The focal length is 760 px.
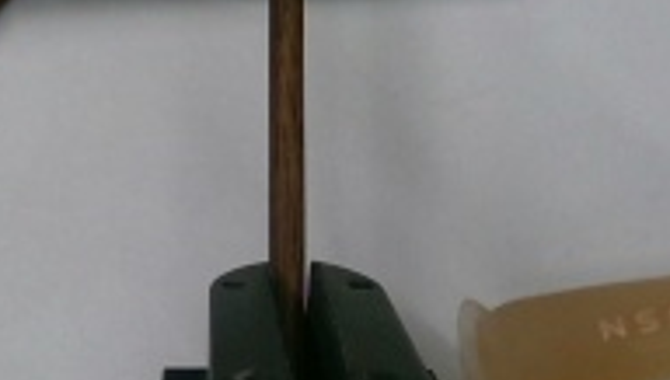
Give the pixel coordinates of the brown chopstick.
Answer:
[284, 61]

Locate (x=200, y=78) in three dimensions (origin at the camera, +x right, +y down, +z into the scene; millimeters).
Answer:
(-29, -24, 162)

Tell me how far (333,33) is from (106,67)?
0.049m

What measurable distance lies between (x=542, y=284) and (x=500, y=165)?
0.082 ft

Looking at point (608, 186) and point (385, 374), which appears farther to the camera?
point (608, 186)

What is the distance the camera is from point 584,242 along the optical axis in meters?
0.143

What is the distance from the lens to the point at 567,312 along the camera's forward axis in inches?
4.78

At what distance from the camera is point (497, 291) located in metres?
0.138

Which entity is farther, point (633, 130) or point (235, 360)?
point (633, 130)

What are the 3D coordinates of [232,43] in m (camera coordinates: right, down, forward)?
(-0.023, -0.031, 0.167)

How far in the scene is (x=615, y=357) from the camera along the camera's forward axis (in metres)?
0.119

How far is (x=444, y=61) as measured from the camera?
0.164 m

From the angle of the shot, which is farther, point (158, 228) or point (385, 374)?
point (158, 228)

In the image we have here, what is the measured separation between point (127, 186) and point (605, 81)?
96mm

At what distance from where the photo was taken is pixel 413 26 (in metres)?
0.169

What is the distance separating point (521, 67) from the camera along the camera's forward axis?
16.3cm

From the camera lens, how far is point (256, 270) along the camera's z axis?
4.05 inches
